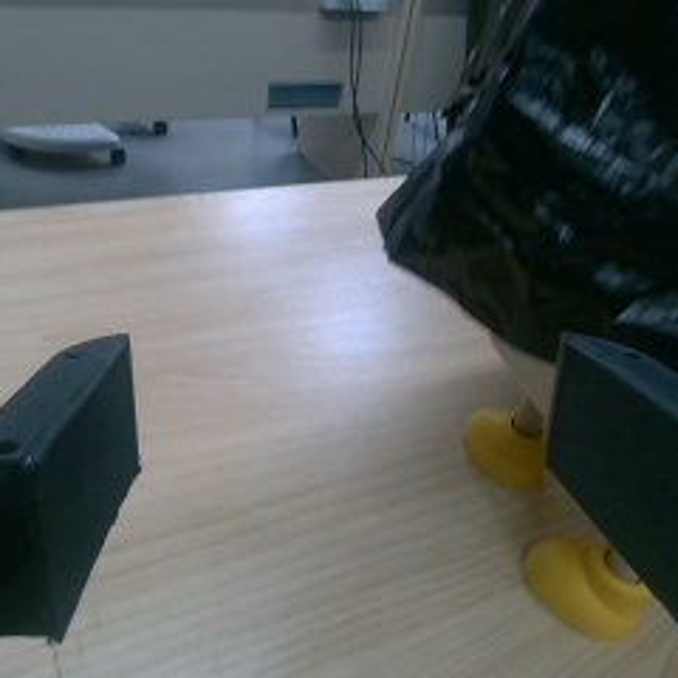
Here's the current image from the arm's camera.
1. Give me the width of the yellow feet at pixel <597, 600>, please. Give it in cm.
2.9 cm.
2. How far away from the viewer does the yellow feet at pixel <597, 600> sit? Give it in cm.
24.3 cm.
